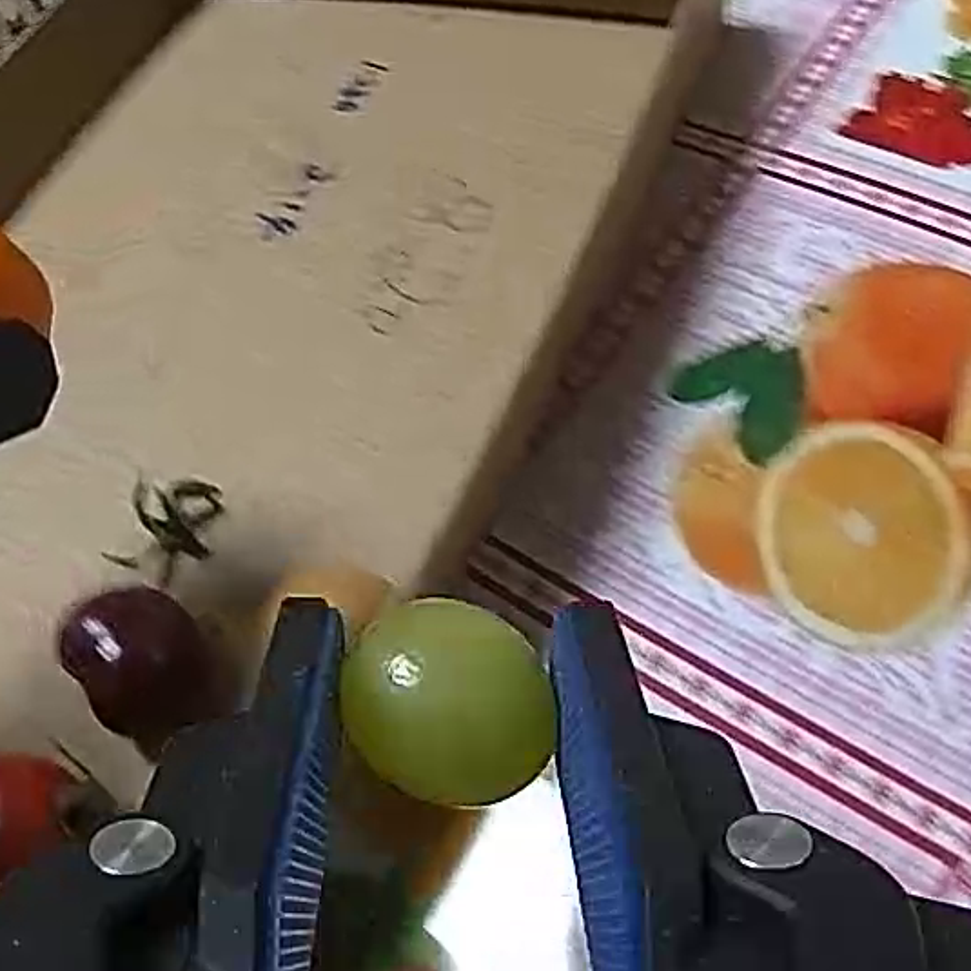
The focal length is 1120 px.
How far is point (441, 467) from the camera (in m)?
0.228
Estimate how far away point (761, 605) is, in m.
0.193
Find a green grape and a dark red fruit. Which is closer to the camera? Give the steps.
Green grape: pixel (443, 688), depth ≈ 11.1 cm
Dark red fruit: pixel (140, 656), depth ≈ 19.5 cm
Depths: 11.1 < 19.5
Answer: green grape
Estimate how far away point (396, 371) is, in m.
0.247
